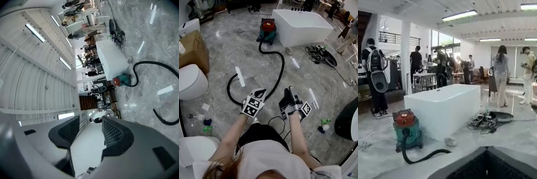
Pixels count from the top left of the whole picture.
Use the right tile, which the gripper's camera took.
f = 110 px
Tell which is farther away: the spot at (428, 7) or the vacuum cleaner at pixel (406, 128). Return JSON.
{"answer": "spot at (428, 7)"}

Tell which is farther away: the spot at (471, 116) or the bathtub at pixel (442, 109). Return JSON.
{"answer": "spot at (471, 116)"}

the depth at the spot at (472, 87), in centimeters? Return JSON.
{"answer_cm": 240.8}

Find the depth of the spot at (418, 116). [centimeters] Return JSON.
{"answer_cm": 170.1}

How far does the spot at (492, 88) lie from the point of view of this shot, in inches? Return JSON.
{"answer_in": 141.7}

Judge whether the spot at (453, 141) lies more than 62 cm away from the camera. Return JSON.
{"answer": true}

